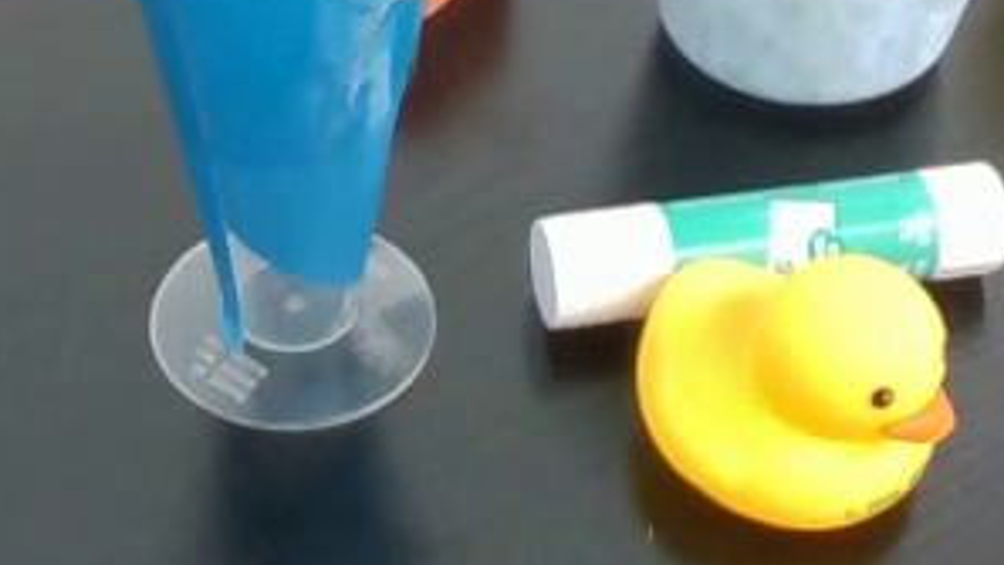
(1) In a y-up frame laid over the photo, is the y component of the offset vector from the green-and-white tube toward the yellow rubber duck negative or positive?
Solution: Negative.
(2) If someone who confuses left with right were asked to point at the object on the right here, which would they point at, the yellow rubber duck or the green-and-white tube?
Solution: The green-and-white tube.
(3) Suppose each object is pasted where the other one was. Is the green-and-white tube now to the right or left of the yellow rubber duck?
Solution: Right.
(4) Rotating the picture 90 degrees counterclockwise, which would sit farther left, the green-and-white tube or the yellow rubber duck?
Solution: The green-and-white tube.
